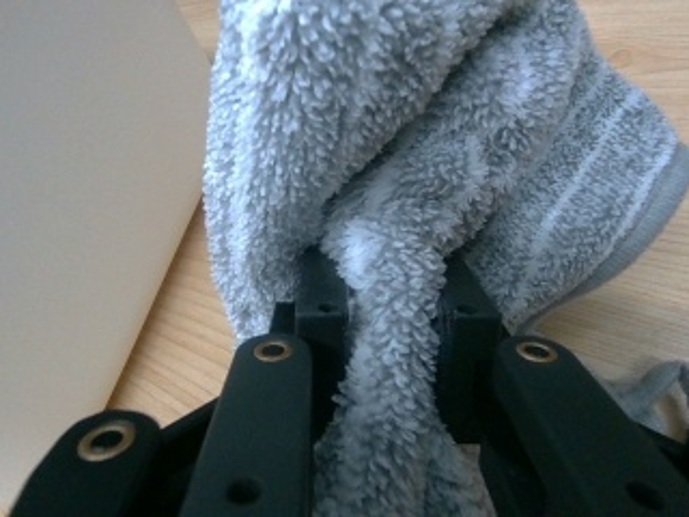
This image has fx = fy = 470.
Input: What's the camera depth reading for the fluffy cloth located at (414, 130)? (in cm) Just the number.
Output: 9
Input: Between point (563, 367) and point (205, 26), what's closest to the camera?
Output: point (563, 367)
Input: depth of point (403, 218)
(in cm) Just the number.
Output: 9
